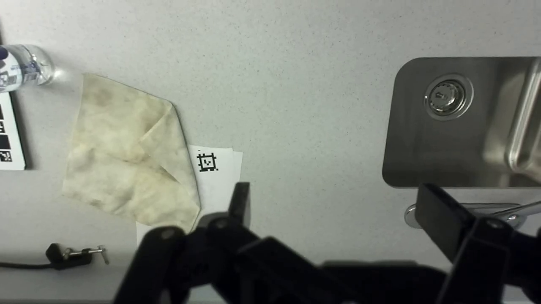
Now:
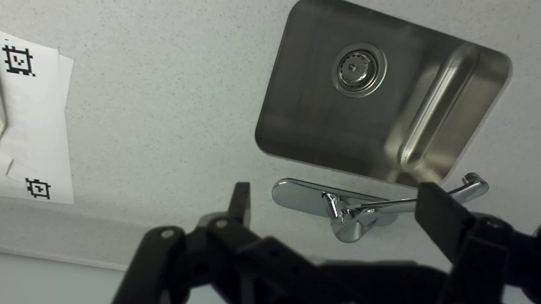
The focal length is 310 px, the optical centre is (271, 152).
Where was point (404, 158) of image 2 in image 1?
[511, 161]
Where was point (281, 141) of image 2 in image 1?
[395, 172]
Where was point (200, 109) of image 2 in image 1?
[336, 165]
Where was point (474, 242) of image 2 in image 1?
on the gripper
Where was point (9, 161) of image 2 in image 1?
hidden
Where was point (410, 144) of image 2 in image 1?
[514, 147]
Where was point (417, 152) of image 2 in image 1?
[525, 153]
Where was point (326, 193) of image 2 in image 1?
hidden
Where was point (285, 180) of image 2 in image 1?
[415, 206]
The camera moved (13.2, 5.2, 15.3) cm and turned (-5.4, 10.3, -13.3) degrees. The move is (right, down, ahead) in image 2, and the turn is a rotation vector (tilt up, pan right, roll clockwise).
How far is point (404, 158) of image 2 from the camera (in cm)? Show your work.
Same point in image 1: (511, 161)
Lens distortion: small
With the camera's turn undone = (511, 161) rotated by (5.4, -10.3, 13.3) degrees = (427, 175)
Parallax in x = 427 − 404 = 23 px
Pixels from centre = 427 − 271 = 156 px
Depth = (focal length × move right − pixels from centre × move ahead) / parallax = (310 × 13.2 − 156 × 15.3) / 23 = (4092 − 2386.8) / 23 = 1705.2 / 23 = 74.1 cm
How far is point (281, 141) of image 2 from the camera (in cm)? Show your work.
Same point in image 1: (395, 172)
Lens distortion: small
With the camera's turn undone = (395, 172) rotated by (5.4, -10.3, 13.3) degrees = (330, 163)
Parallax in x = 330 − 281 = 49 px
Pixels from centre = 330 − 271 = 59 px
Depth = (focal length × move right − pixels from centre × move ahead) / parallax = (310 × 13.2 − 59 × 15.3) / 49 = (4092 − 902.7) / 49 = 3189.3 / 49 = 65.1 cm
